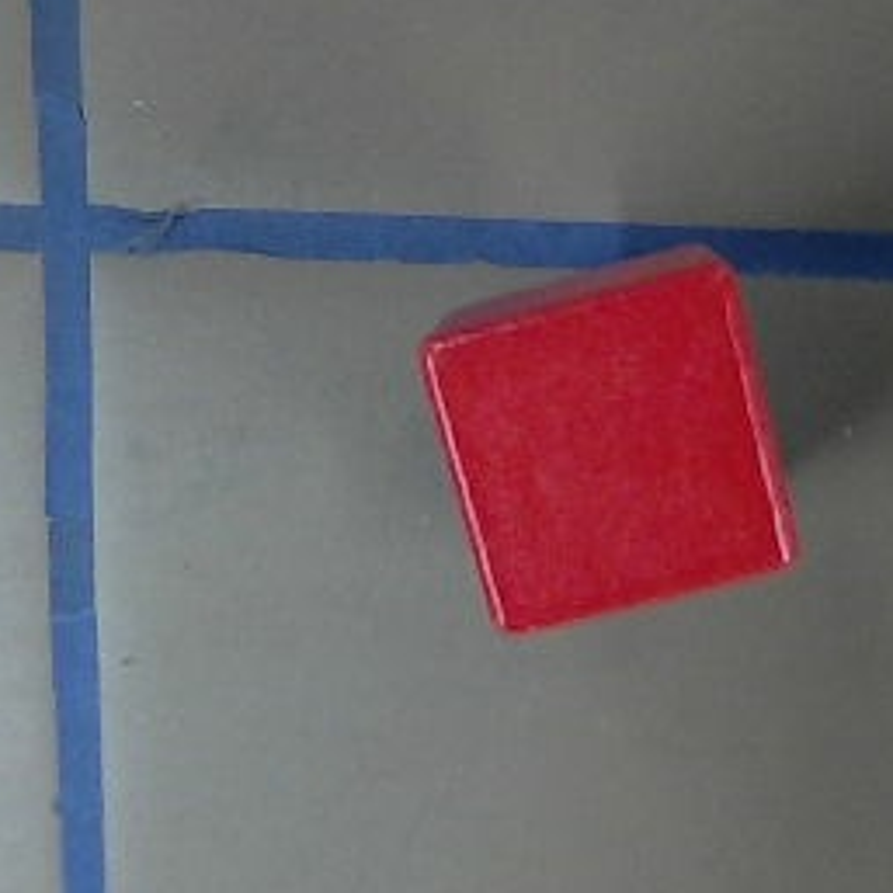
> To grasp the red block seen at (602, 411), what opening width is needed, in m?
0.049 metres
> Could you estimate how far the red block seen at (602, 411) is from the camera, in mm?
251 millimetres
